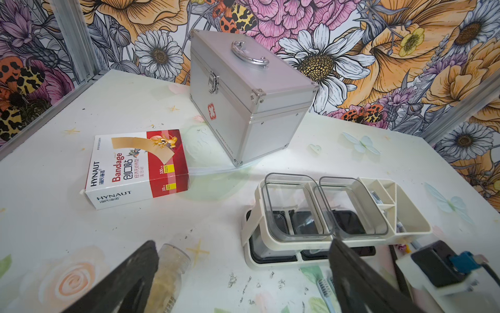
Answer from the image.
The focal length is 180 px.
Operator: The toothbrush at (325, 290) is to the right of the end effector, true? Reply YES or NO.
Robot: YES.
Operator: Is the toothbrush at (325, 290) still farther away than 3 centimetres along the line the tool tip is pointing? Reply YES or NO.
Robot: YES.
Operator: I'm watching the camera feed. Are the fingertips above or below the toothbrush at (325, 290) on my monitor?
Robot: Above.
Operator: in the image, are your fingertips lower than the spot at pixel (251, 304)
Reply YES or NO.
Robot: NO.
